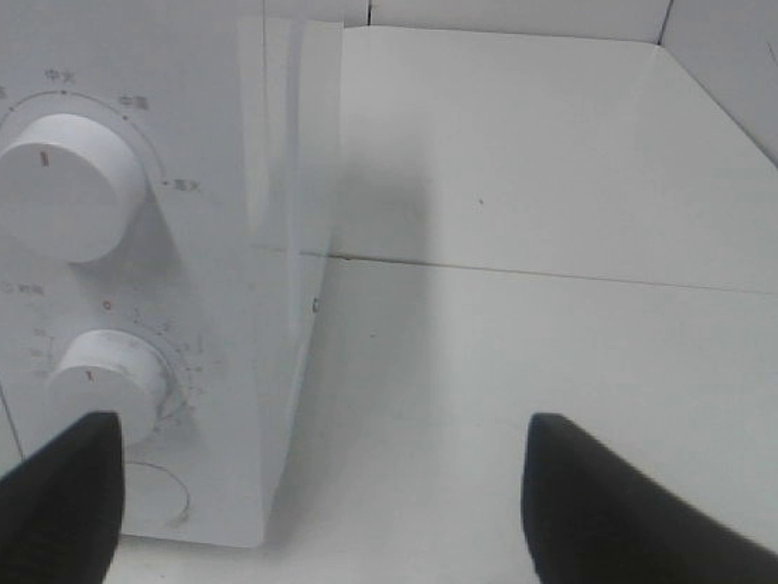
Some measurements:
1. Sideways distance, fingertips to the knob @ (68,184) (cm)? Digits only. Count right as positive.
-6.5
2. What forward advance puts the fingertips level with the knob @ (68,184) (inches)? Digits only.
3.1
